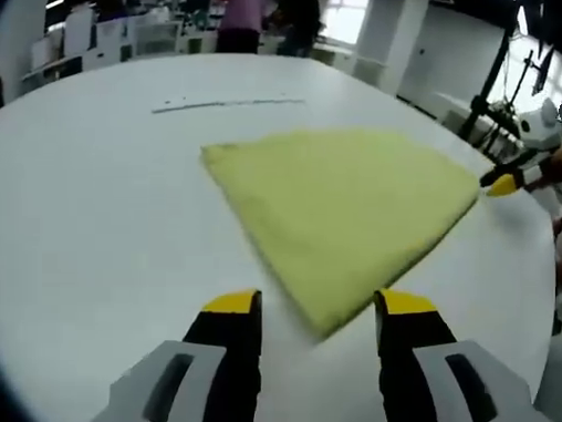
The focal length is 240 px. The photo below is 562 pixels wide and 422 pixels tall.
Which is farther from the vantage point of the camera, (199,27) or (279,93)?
(199,27)

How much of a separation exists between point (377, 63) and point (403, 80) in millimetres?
1467

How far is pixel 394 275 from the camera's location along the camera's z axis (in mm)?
161

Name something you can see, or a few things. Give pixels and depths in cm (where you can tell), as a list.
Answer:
- counter (76, 209)
- yellow-green garment (334, 204): 21.1 cm
- thin pale strip (225, 104): 36.0 cm

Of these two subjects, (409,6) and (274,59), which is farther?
(409,6)

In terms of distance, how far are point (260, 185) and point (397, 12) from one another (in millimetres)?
4656

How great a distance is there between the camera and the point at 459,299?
147 mm

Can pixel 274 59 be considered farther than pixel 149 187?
Yes

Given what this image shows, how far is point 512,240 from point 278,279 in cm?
33.4

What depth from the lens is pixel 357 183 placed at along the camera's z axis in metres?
0.242

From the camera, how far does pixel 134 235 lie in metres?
0.157

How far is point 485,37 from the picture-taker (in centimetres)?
215.2

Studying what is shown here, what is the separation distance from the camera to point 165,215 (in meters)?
0.177

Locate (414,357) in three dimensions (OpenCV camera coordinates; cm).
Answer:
(4.0, 4.9, 5.6)

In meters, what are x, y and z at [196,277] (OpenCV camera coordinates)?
(-0.057, 0.044, 0.145)

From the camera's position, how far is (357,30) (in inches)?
151.81

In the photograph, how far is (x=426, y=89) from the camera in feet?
12.103

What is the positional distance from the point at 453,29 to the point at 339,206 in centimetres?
539.7
